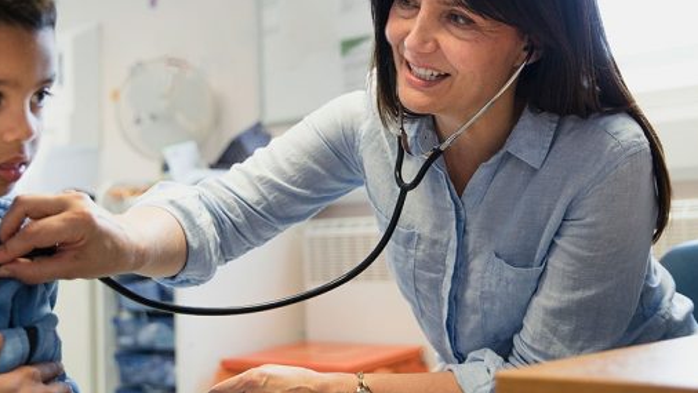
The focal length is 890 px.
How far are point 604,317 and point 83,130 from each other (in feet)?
10.1

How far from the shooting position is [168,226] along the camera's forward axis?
4.30 ft

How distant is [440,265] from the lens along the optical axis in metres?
1.34

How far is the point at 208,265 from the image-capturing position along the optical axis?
137cm

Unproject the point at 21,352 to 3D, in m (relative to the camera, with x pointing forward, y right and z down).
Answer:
(0.99, -0.37, 0.18)

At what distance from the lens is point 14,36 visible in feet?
3.24

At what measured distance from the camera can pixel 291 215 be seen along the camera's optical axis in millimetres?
1486

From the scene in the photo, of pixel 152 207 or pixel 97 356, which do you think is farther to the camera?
pixel 97 356

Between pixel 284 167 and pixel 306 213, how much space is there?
10 centimetres

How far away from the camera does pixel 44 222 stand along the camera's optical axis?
1021 mm

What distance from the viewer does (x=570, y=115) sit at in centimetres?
129

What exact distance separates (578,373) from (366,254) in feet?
7.23

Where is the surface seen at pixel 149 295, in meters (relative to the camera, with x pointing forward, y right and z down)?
(2.70, -0.61, 0.30)

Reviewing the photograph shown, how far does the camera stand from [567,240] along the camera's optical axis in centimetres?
123

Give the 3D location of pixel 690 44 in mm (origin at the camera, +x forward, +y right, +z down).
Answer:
(2487, 937, -418)

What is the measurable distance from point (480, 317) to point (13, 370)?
0.66 metres

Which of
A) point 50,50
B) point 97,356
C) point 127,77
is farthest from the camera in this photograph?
point 127,77

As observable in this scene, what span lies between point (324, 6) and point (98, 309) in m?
1.33

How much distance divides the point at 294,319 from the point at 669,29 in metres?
1.53

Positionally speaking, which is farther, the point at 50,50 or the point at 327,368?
the point at 327,368

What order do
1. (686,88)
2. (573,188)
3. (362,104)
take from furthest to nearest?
(686,88) > (362,104) > (573,188)

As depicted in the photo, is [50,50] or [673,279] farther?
[673,279]

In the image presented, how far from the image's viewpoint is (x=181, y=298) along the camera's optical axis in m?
2.65
